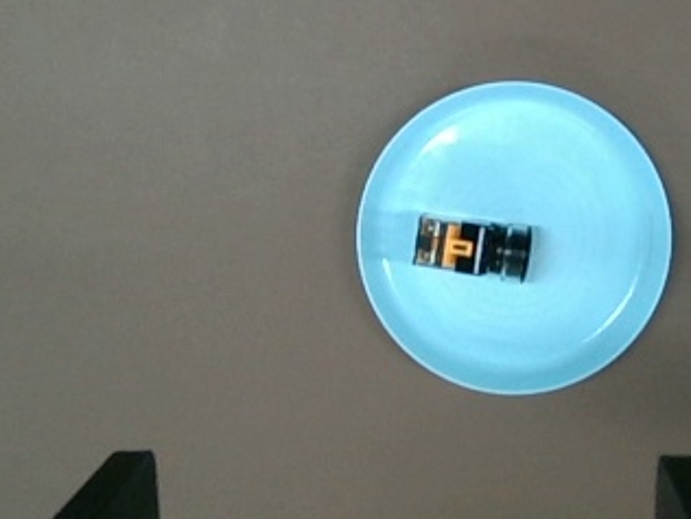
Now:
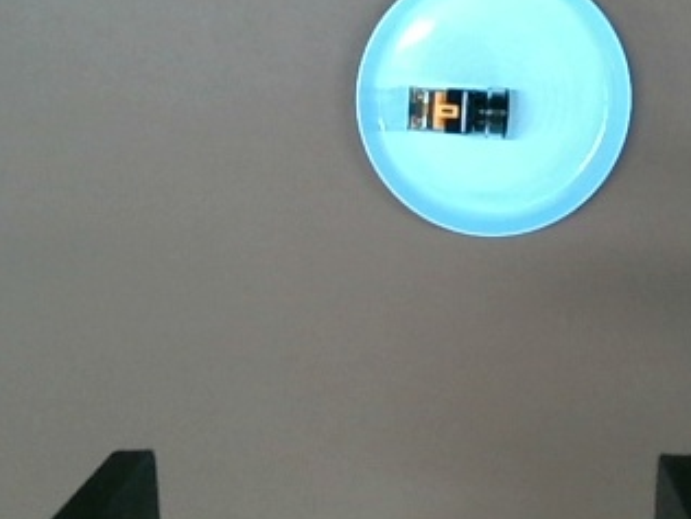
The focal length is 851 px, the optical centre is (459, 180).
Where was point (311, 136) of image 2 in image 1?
[303, 259]
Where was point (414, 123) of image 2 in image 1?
[421, 257]
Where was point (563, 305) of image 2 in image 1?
[575, 477]
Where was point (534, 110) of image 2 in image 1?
[559, 252]
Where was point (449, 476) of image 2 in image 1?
out of view
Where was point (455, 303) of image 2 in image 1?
[451, 464]
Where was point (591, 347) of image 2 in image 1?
out of view
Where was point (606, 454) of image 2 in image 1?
out of view
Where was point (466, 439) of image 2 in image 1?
out of view
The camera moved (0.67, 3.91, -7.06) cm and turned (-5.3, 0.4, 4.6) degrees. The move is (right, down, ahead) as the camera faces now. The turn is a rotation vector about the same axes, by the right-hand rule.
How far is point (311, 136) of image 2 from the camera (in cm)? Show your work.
Same point in image 1: (303, 259)
Lens distortion: small
Corrected for the turn = (303, 259) rotated by (5.3, -0.4, -4.6) degrees = (301, 193)
Shift in y = 193 - 136 = 57 px
Pixels from centre = 193 - 180 = 13 px
Depth = (focal length · move down - pixels from centre · move ahead) / shift = (851 · 3.91 - 13 · (-7.06)) / 57 = (3327.41 - (-91.78)) / 57 = 3419.19 / 57 = 60.0 cm
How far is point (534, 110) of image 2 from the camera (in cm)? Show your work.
Same point in image 1: (559, 252)
Lens distortion: small
Corrected for the turn = (559, 252) rotated by (5.3, -0.4, -4.6) degrees = (555, 165)
Shift in y = 165 - 110 = 55 px
Pixels from centre = 165 - 180 = -15 px
Depth = (focal length · move down - pixels from centre · move ahead) / shift = (851 · 3.91 - (-15) · (-7.06)) / 55 = (3327.41 - 105.9) / 55 = 3221.51 / 55 = 58.6 cm
